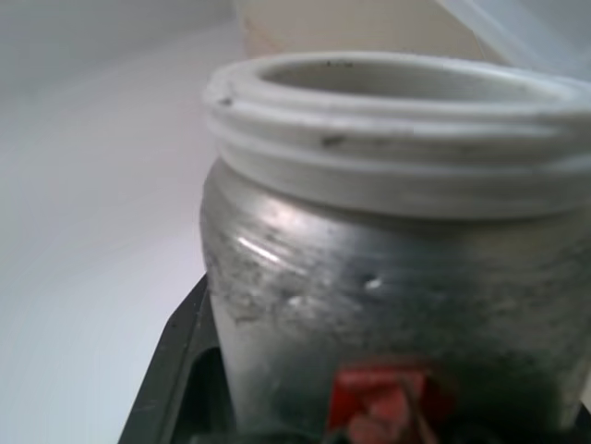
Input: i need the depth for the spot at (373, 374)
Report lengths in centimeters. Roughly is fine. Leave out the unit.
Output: 6
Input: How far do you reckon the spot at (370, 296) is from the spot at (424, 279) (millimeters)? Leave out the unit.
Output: 12
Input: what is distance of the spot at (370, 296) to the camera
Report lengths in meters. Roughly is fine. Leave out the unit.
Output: 0.07
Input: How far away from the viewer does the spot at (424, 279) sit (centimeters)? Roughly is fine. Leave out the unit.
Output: 7
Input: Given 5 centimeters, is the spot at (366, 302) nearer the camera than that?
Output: Nope
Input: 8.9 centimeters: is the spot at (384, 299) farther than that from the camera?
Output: Nope
